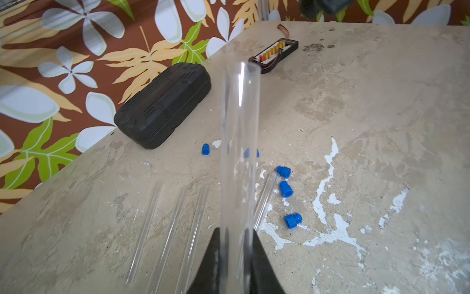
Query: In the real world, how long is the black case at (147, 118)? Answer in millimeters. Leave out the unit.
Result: 242
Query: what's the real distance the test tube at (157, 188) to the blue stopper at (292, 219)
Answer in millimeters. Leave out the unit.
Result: 252
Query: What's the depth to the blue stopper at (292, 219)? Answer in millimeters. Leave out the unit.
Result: 221
